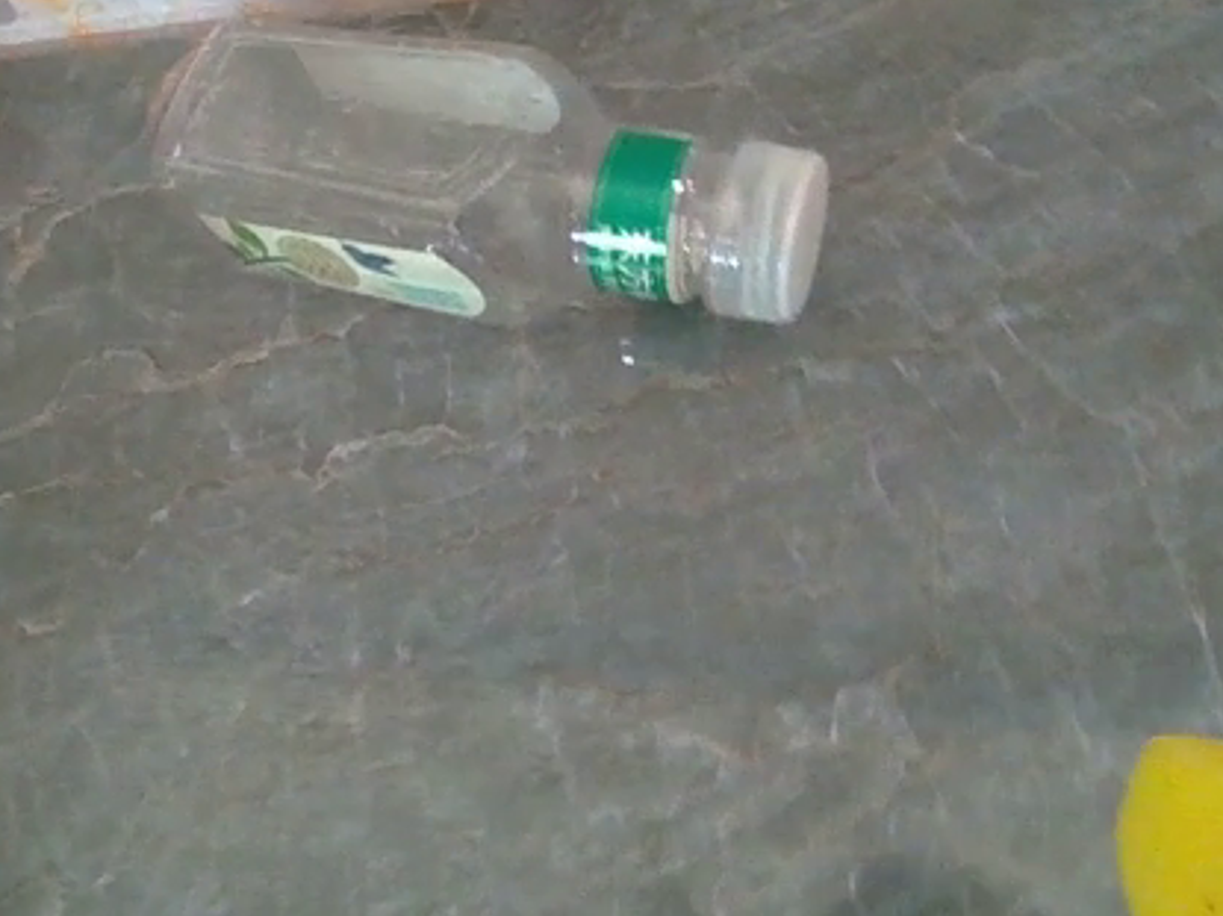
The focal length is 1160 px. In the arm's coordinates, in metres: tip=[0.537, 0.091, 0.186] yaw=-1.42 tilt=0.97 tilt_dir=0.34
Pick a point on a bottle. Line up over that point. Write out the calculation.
Bottle: pixel (431, 175)
Spot straight below the gripper: (760, 899)
Gap right in the picture: about -0.055 m
Gap up in the picture: about 0.150 m
Picture right, in the arm's axes = (cos(yaw), sin(yaw)) = (cos(-1.42), sin(-1.42)) = (0.150, -0.989)
Picture up, in the arm's axes = (-sin(yaw), cos(yaw)) = (0.989, 0.150)
Move = gap right * picture right + gap up * picture up = -0.055 * (0.150, -0.989) + 0.150 * (0.989, 0.150) = (0.140, 0.077) m
Target = tip + move = (0.537, 0.091) + (0.140, 0.077) = (0.677, 0.168) m
Length of the move = sqrt(0.140^2 + 0.077^2) = 0.160 m
Lined up before the move (within 0.02 m)? 0.160 >= 0.02, so no
